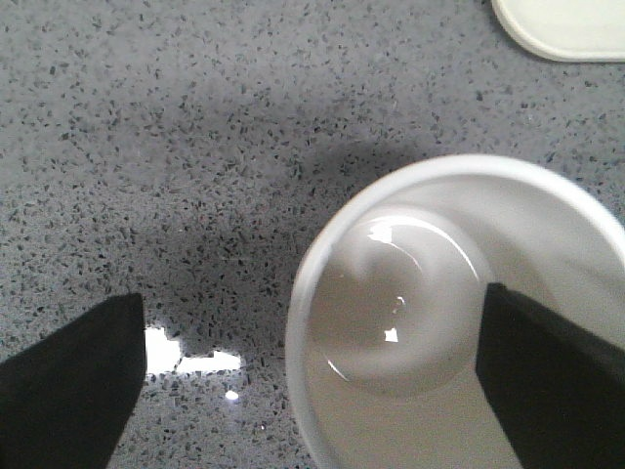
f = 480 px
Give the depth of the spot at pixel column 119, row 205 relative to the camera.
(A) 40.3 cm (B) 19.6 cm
B
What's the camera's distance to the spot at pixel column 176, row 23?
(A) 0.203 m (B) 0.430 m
A
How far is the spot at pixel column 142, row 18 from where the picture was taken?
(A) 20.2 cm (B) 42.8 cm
A
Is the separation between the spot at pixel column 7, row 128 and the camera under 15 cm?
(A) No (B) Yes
A
